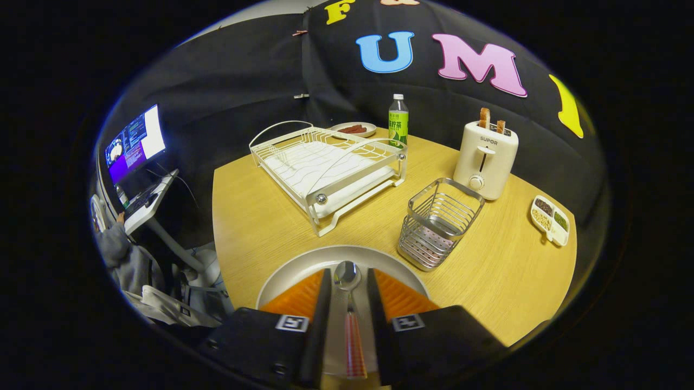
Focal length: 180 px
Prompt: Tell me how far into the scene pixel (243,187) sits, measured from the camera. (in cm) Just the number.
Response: 44.5

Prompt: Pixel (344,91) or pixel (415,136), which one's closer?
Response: pixel (415,136)

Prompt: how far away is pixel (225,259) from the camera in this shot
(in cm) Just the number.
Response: 23.9

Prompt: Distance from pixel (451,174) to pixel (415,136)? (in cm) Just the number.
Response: 34.4

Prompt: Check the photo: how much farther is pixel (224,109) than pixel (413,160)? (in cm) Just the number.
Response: 20.6

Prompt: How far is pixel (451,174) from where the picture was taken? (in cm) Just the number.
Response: 40.8

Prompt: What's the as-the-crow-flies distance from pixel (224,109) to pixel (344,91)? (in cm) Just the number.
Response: 72.8

